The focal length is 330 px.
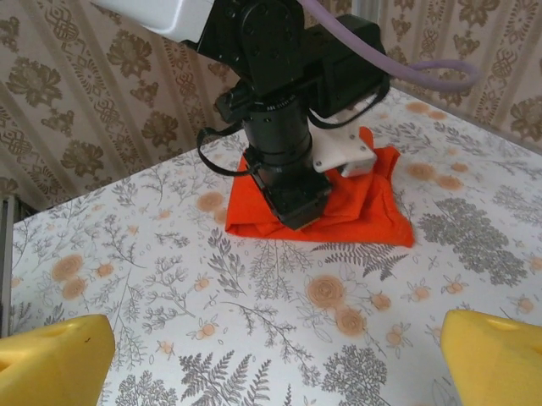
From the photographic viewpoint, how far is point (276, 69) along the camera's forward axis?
0.712 ft

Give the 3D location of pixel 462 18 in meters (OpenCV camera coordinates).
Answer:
(0.302, -0.295, 0.522)

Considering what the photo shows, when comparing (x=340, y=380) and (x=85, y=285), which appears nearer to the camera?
(x=340, y=380)

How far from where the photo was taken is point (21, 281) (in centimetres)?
41.7

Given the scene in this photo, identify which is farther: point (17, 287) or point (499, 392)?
point (17, 287)

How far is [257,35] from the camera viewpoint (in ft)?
0.649

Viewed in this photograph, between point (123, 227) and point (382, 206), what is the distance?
351mm

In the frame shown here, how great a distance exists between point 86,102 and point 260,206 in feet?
1.146

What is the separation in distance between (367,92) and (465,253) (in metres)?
0.223

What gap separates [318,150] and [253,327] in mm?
192

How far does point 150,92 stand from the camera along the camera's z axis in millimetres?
565

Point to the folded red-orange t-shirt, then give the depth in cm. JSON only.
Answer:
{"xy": [373, 211], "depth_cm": 40.3}

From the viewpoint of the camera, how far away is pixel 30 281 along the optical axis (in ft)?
1.362

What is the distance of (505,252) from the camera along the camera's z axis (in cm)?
36.3

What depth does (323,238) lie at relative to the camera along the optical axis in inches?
15.89

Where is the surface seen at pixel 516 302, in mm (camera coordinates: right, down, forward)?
(239, 98, 322)

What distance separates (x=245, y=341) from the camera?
32.8 cm

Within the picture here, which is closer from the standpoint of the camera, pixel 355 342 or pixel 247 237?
pixel 355 342
